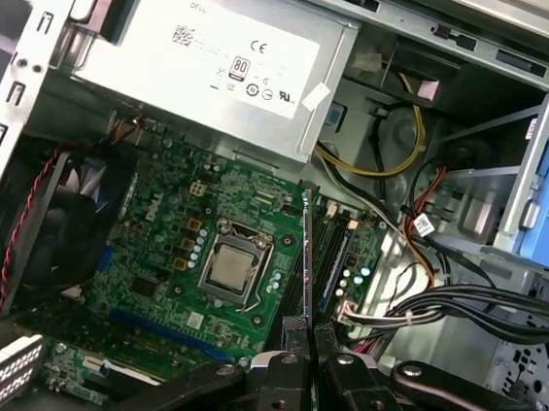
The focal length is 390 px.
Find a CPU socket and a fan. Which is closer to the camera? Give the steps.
CPU socket: pixel (241, 253), depth ~ 33.5 cm
Fan: pixel (79, 196), depth ~ 23.8 cm
Depths: 23.8 < 33.5
Closer: fan
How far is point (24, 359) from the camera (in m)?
0.304
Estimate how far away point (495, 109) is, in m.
0.264
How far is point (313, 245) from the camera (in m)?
0.335
